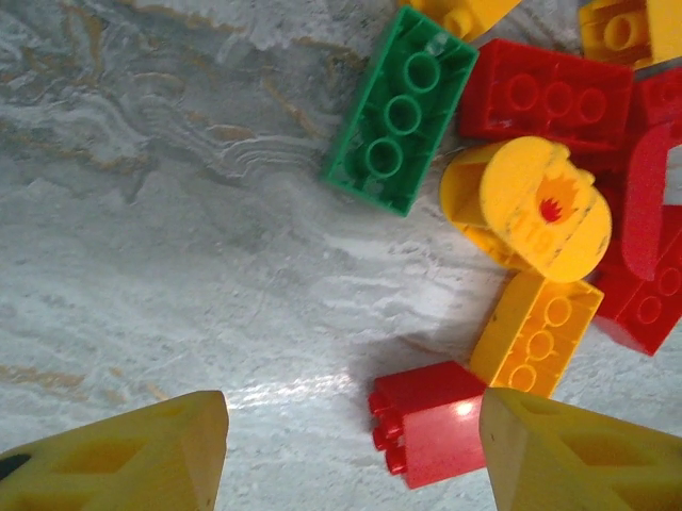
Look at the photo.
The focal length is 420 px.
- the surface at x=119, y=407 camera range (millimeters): 154
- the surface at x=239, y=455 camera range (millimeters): 169
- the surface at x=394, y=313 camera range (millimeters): 177
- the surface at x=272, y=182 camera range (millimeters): 157
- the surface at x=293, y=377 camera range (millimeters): 170
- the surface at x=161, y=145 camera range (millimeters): 145
